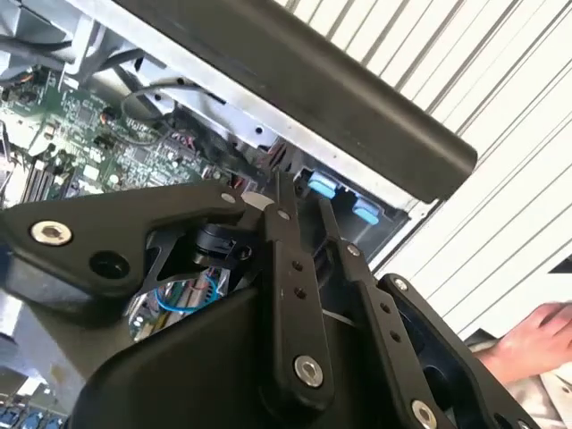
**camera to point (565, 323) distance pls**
603 mm

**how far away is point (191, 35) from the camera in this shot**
159 mm

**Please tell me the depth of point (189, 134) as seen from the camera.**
324 mm

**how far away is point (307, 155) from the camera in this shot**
209 mm

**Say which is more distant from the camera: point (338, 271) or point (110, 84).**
Point (110, 84)

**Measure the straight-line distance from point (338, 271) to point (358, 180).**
83 mm

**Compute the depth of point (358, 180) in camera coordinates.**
189 mm

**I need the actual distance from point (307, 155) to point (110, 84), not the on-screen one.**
227 mm

